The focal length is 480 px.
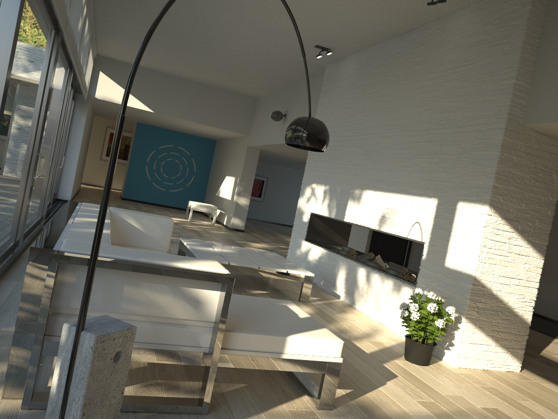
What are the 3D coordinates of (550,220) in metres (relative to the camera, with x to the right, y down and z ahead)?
(2.23, 0.14, 3.97)

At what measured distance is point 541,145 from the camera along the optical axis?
152 inches

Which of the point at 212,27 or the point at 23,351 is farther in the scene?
the point at 212,27

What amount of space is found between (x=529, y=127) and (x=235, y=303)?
106 inches

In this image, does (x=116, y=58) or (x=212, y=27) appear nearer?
(x=212, y=27)

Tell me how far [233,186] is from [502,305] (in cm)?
822

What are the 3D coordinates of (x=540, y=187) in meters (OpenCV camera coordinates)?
(2.11, -0.12, 3.89)

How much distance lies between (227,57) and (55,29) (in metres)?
3.88

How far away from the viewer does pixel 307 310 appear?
4.66 meters

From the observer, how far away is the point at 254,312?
2.73 metres

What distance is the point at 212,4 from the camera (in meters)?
5.63

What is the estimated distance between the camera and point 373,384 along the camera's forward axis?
3034 millimetres

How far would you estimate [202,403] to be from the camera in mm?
2201

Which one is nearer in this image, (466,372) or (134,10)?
(466,372)

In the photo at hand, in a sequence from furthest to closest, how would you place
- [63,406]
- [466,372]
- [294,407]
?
[466,372], [294,407], [63,406]

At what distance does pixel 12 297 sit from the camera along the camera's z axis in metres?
3.28

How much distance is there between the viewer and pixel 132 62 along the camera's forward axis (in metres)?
9.79

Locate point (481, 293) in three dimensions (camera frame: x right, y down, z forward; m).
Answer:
(1.59, 0.71, 3.79)

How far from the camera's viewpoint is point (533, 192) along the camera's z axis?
3.87 m

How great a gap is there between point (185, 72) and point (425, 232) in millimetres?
6868

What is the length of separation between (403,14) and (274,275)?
291 centimetres

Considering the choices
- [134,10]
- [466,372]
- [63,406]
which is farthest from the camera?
[134,10]

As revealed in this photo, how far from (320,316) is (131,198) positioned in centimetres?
1013
